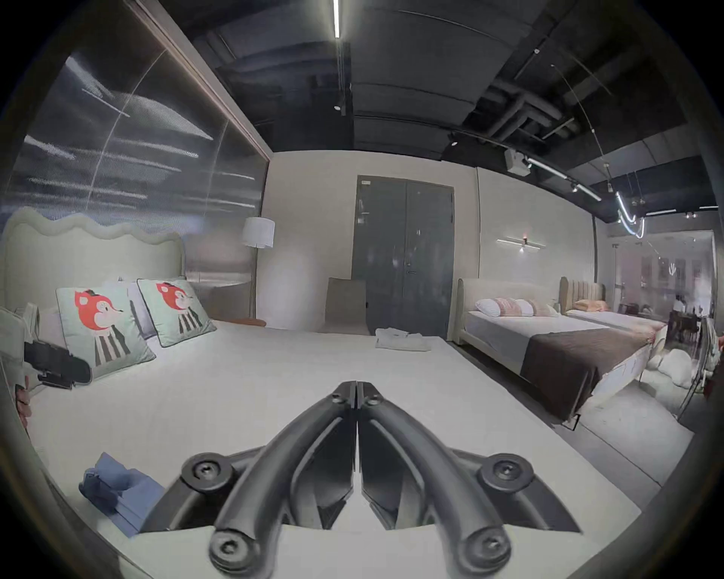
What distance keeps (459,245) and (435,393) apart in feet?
9.050

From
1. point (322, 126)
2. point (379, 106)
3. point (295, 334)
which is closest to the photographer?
point (295, 334)

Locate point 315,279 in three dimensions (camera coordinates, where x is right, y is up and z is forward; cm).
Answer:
(-63.1, 15.8, 286.8)

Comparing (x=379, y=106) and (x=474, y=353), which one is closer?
(x=379, y=106)

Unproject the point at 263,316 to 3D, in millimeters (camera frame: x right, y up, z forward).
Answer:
(-1397, -370, 2828)

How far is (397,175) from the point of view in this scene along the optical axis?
9.287 feet

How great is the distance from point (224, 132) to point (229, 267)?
1562 mm

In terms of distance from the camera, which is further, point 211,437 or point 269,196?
point 269,196

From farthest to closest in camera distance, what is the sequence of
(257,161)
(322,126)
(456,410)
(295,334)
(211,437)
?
(322,126) > (257,161) > (295,334) > (456,410) > (211,437)

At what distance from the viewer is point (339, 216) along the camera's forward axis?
2843mm

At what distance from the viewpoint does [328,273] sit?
287.6 cm

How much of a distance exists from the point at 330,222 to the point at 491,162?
2.962m

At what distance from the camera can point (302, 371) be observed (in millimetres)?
773

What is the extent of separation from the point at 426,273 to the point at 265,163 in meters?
2.931

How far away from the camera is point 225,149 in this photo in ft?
5.533

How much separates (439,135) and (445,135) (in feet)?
0.296

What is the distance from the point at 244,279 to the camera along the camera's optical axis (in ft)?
8.265

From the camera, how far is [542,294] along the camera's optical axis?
275.1 cm

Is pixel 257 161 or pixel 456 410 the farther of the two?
pixel 257 161

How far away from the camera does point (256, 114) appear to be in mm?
2569

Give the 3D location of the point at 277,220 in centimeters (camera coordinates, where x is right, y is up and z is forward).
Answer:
(-120.3, 99.7, 280.3)

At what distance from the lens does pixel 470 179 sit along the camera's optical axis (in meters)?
2.862

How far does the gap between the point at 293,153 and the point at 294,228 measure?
1.251 m
